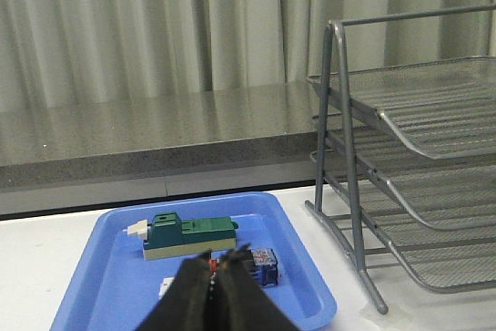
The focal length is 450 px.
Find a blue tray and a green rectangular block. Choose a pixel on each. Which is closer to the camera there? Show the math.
Blue tray: at (114, 294), depth ≈ 50.7 cm
Green rectangular block: at (191, 232), depth ≈ 56.7 cm
Compare the depths: 50.7 < 56.7
Closer to the camera: blue tray
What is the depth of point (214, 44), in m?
1.246
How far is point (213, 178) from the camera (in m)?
0.758
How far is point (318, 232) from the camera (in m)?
0.599
